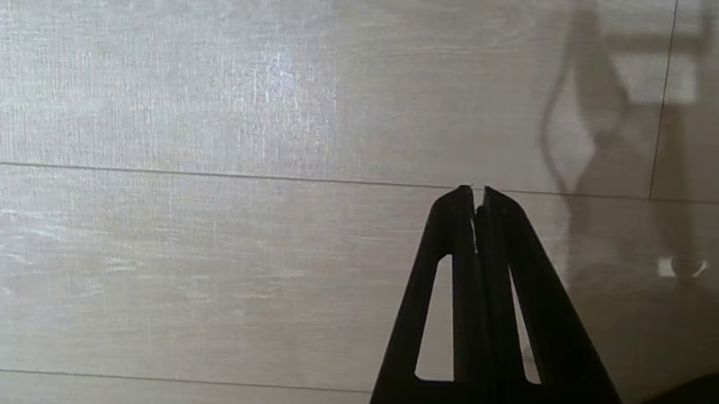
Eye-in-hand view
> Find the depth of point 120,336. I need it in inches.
22.1 in.
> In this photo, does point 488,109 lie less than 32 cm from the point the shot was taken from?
Nope.
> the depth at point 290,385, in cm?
54.9 cm.
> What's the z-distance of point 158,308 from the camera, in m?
0.551 m.
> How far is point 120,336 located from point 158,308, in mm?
48 mm.
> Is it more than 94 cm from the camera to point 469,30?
Nope.
